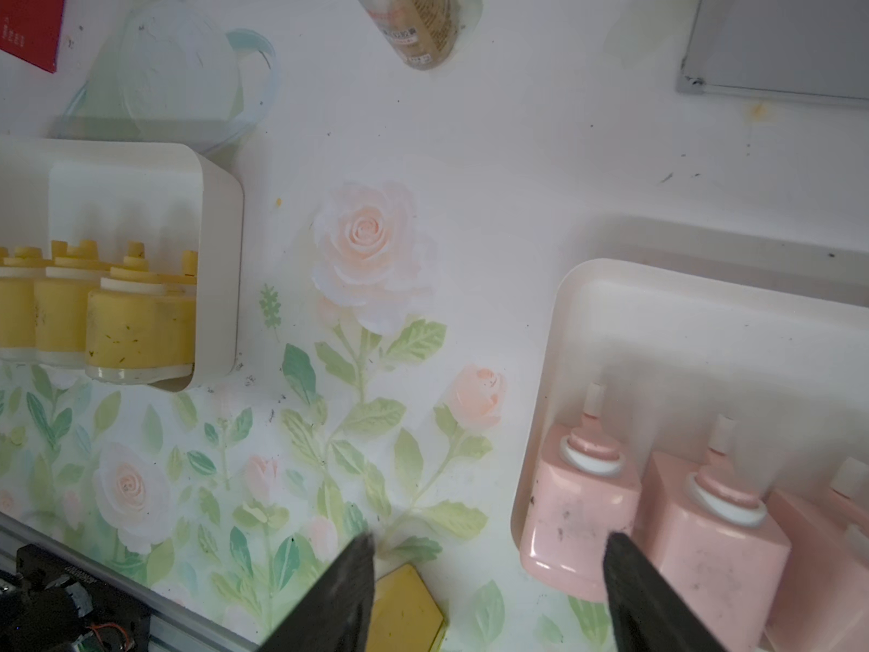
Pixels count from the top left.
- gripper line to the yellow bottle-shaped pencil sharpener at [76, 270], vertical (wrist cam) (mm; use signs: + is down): -10
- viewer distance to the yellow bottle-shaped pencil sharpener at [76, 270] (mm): 275
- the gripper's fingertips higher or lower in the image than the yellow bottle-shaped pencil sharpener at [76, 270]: lower
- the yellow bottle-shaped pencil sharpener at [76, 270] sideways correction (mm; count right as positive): -313
